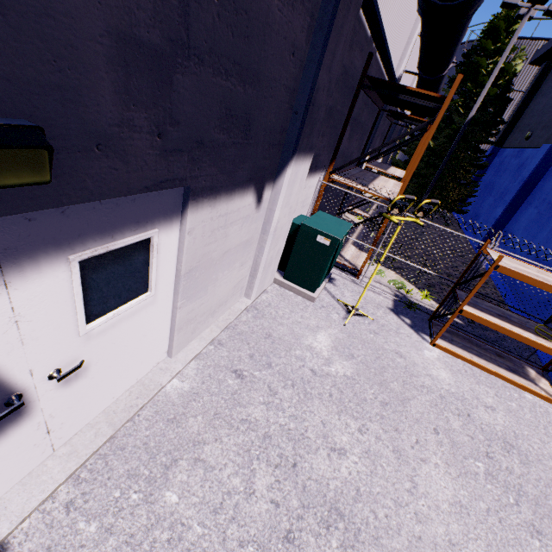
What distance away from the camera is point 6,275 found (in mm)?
1644

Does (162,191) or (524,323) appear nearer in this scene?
(162,191)

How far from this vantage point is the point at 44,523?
91.7 inches

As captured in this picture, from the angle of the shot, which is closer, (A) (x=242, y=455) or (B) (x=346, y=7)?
(A) (x=242, y=455)

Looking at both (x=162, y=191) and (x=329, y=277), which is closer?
(x=162, y=191)

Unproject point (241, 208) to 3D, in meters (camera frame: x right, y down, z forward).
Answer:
(-0.48, -0.93, 3.78)

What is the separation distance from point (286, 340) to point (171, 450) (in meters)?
2.46

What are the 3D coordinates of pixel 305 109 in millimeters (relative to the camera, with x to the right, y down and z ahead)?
(411, -2295, 3814)

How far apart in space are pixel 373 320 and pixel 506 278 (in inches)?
332

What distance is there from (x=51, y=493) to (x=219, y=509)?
59.6 inches

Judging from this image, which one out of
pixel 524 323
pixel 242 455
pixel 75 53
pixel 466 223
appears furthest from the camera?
pixel 466 223

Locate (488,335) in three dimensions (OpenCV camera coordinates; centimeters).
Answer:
(543, 153, 705)

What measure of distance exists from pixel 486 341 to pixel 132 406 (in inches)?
303

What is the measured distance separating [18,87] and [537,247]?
13.6 m

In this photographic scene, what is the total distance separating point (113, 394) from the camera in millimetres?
3164

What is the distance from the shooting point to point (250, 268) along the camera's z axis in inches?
205

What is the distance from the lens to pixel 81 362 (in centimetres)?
241

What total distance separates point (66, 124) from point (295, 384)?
3928mm

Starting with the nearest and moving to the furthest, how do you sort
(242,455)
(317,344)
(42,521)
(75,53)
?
(75,53) < (42,521) < (242,455) < (317,344)

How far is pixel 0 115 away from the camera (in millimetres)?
1258

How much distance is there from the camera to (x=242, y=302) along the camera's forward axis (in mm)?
5414

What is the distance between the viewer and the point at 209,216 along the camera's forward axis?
3166 mm

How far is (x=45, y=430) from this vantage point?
97.3 inches
